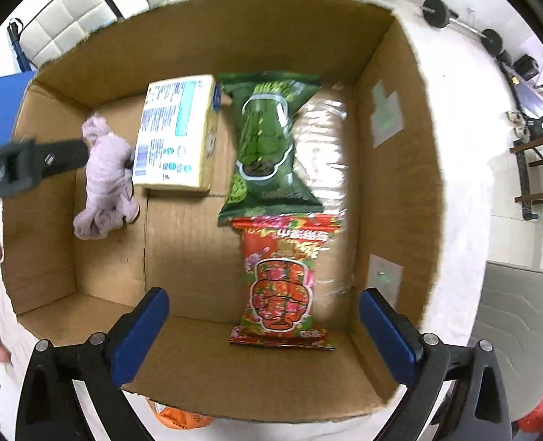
Question: camera to the surface at <312, 73> distance pls
In millimeters, please. Roughly is fine. Tell me briefly.
Answer: Around 162 mm.

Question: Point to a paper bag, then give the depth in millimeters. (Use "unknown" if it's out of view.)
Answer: unknown

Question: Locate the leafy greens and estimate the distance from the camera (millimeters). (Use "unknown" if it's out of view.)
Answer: unknown

Question: Give me the depth of the red snack bag. In millimeters, please. Roughly is fine. Answer in a sentence. (Use "unknown" if it's out of view.)
Answer: The camera is 161 mm from the red snack bag.

Question: Find the green snack bag. Give the pixel, then the depth in millimeters. (Use "unknown" if it's out of view.)
Answer: <269, 139>, 144 mm

